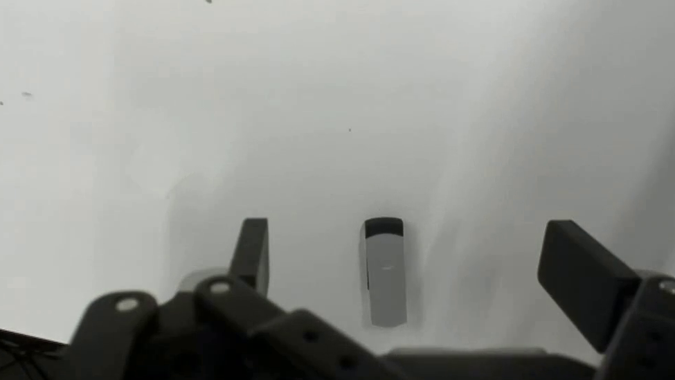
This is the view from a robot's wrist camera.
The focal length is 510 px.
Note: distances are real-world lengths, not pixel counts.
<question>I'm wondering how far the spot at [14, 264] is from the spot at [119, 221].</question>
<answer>Looks like 2.5 in.</answer>
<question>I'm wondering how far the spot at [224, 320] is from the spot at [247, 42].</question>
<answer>Looks like 5.4 in.</answer>
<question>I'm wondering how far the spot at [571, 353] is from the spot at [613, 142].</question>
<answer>Looks like 4.1 in.</answer>
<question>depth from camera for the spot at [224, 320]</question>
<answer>4.0 in or so.</answer>
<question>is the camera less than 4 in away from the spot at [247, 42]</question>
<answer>no</answer>
